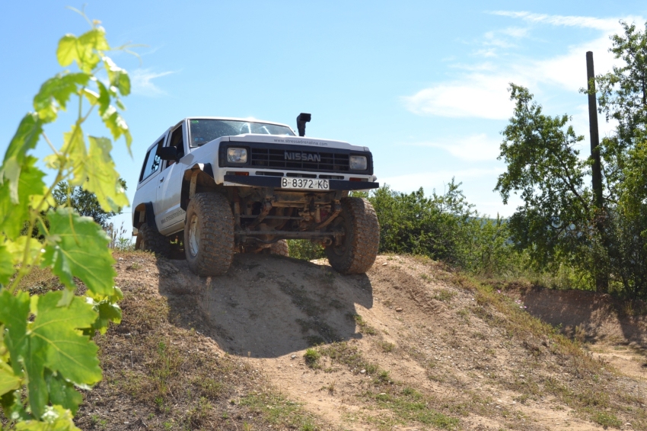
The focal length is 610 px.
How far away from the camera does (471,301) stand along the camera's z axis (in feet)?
30.2

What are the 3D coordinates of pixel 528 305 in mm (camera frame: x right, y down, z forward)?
(4727, 2078, 13969)

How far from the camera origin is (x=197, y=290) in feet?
24.6

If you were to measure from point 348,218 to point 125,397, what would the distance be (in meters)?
4.43

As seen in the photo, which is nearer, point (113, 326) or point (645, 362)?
point (113, 326)

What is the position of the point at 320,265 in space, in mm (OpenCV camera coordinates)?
(-54, 792, 9633)

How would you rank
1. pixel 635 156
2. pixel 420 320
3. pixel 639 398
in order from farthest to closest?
pixel 635 156
pixel 420 320
pixel 639 398

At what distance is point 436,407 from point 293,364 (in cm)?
161

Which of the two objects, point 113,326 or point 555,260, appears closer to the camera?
point 113,326

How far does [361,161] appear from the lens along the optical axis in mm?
8211

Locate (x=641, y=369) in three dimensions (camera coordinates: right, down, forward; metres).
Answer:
(4.98, 2.42, 9.51)

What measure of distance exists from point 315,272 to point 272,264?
0.65m

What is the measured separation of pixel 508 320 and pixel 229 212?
4.34 m

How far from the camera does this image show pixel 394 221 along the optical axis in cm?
1340

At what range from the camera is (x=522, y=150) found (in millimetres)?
15430

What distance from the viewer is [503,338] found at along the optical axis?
8.27 metres

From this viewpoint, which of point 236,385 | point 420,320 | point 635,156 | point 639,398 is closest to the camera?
point 236,385

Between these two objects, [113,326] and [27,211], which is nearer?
[27,211]

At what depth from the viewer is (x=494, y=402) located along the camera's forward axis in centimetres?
631

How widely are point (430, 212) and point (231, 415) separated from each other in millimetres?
9176

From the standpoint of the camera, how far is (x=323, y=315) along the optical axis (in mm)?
7840

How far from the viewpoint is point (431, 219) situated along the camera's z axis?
1352 centimetres

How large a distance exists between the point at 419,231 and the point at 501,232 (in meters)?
3.83
